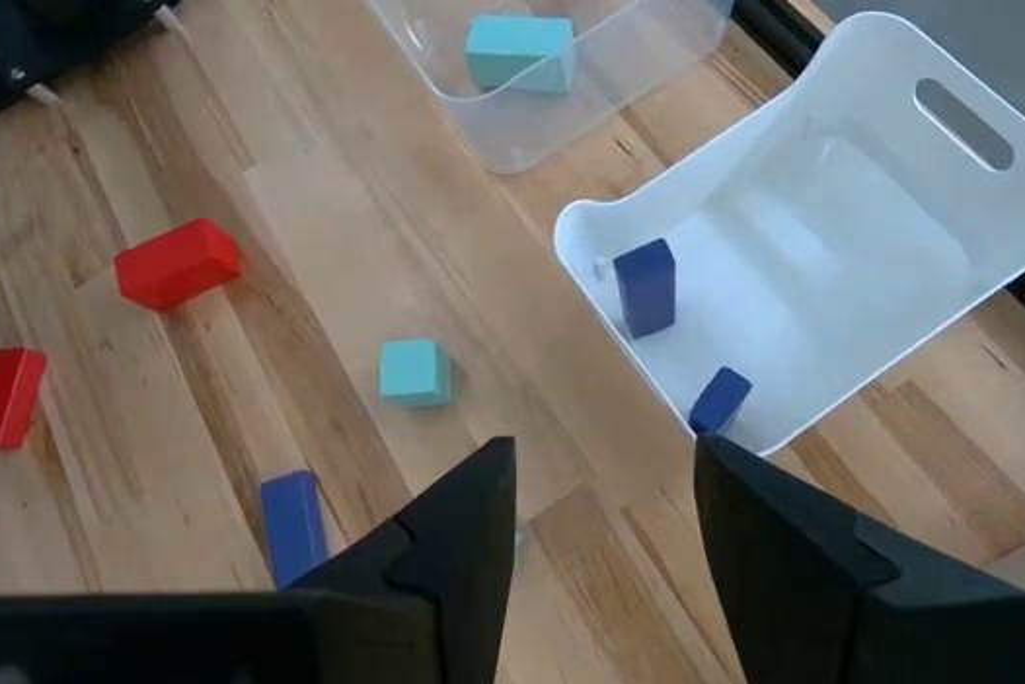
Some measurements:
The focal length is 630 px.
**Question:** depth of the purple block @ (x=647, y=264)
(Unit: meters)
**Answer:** 0.273

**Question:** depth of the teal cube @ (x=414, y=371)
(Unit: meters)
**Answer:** 0.329

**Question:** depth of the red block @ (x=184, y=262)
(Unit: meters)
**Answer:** 0.371

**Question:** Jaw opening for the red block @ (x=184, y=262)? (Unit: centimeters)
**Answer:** 4.0

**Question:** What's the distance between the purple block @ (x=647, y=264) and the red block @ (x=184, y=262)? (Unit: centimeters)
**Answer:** 27.8

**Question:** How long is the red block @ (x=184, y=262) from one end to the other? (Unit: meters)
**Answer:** 0.070

